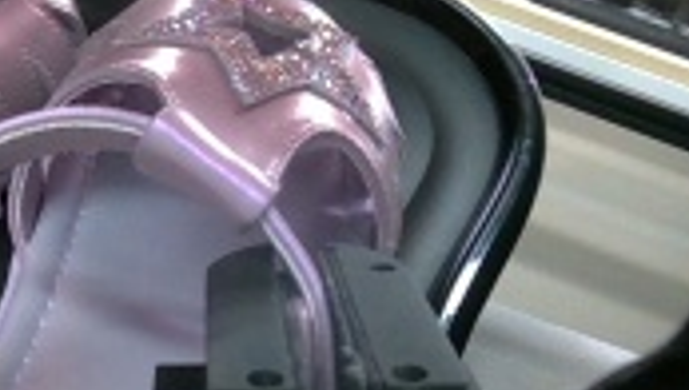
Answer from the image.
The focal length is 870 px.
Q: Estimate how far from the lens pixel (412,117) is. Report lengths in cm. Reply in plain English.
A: Approximately 27.2 cm.
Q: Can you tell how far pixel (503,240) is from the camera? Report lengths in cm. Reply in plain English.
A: I'd estimate 23.7 cm.
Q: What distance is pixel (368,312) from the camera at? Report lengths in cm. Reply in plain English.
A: Around 9.2 cm.
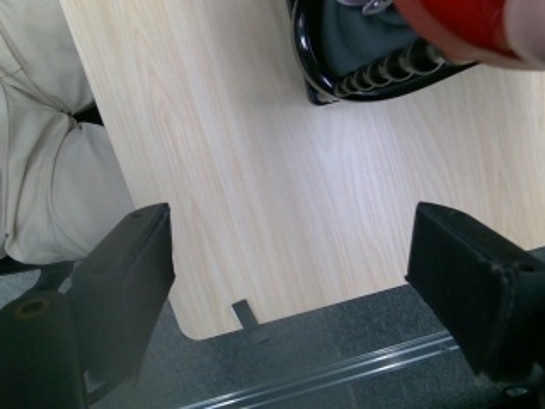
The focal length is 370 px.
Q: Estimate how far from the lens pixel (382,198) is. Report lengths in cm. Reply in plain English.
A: Approximately 44.4 cm.
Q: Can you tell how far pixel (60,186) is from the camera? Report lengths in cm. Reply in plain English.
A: I'd estimate 49.0 cm.
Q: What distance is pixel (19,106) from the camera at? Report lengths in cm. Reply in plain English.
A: Around 47.3 cm.
